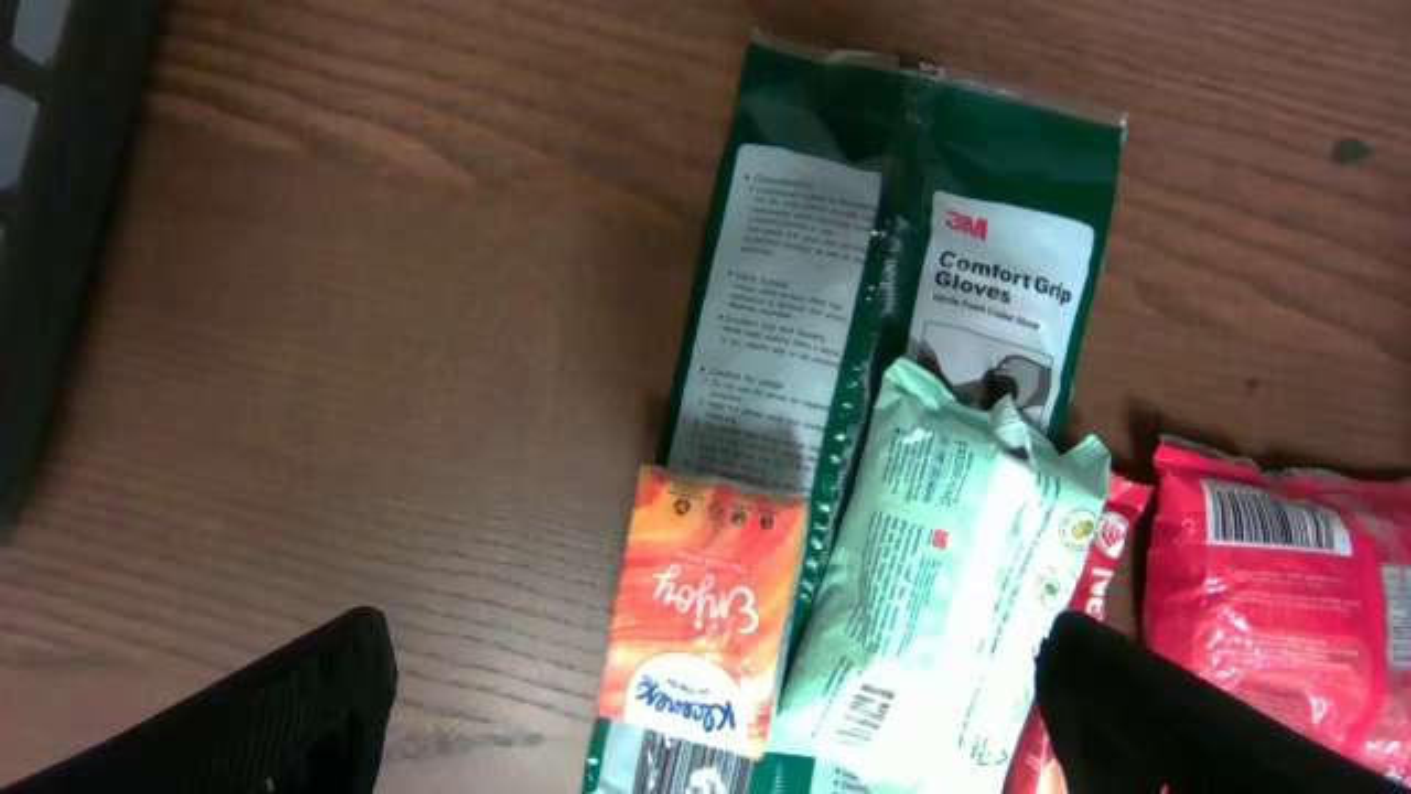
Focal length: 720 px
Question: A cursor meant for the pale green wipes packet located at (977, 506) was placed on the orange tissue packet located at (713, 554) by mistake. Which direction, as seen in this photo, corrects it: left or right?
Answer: right

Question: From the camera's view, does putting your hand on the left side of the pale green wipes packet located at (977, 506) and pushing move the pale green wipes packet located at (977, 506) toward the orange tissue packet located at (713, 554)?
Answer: no

